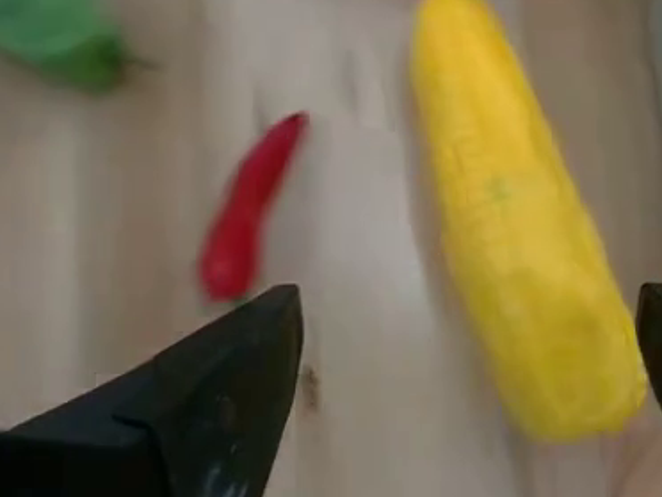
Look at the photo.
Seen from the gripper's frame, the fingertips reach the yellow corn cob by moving 1.3 cm to the right, 0.8 cm up and 3.2 cm forward.
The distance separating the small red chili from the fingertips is 7.2 cm.
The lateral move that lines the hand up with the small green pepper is 10.0 cm to the left.
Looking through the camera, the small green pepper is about 13.9 cm away.
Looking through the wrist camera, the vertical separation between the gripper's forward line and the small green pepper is 4.9 cm up.
